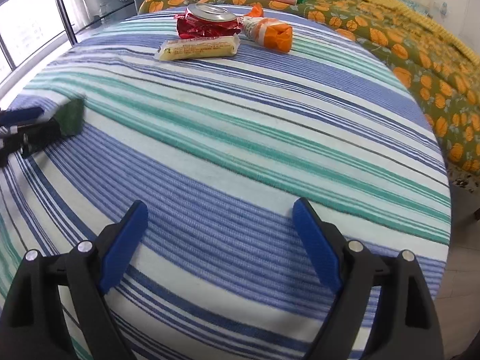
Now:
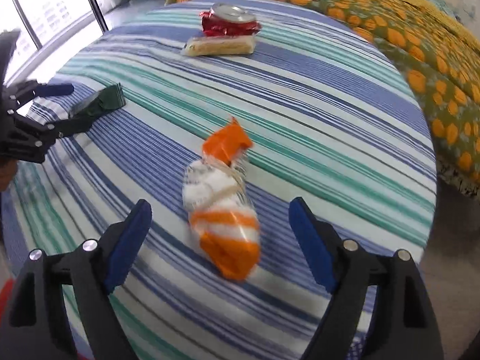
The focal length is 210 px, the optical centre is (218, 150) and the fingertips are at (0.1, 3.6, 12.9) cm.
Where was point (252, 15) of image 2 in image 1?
[232, 14]
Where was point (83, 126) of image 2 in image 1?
[41, 143]
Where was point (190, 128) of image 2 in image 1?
[169, 140]
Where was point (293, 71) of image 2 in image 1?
[284, 71]
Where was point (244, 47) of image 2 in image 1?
[226, 47]
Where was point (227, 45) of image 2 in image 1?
[207, 46]
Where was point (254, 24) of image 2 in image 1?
[236, 23]
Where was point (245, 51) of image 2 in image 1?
[227, 52]
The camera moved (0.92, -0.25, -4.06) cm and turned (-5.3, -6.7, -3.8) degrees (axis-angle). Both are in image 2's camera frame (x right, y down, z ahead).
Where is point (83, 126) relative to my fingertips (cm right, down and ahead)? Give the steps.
Same point in image 1: (41, 143)
Lens distortion: large, but it mostly cancels out here
Without the rotation = (41, 143) rotated by (5.3, 6.7, 3.8) degrees = (79, 115)
Shift in y = 115 - 126 = -11 px
Pixels from centre = 115 - 150 = -35 px
Depth = (focal length * move down - pixels from centre * move ahead) / shift = (210 * (-0.25) - (-35) * (-4.06)) / (-11) = (-52.5 - 142.1) / (-11) = -194.6 / (-11) = 17.7 cm
Right of the camera: about -13.5 cm
Down from the camera: about -2.4 cm
Offset = (right, down, depth) - fingertips = (-13.5, -2.4, 17.7) - (0.1, 3.6, 12.9) = (-13.6, -6.0, 4.8) cm
Would the fingertips close on that exact spot? no
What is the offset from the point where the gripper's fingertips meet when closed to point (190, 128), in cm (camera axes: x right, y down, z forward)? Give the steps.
Same point in image 1: (169, 140)
Lens distortion: too large to triangulate
Depth: about 19.9 cm
Right of the camera = (x - centre x) * depth / focal length = (190 - 218) * 19.9 / 210 = -2.7 cm
Down from the camera = (y - centre y) * depth / focal length = (128 - 150) * 19.9 / 210 = -2.1 cm
Offset = (right, down, depth) - fingertips = (-2.7, -2.1, 19.9) - (0.1, 3.6, 12.9) = (-2.8, -5.7, 7.0) cm
Would the fingertips close on that exact spot? no
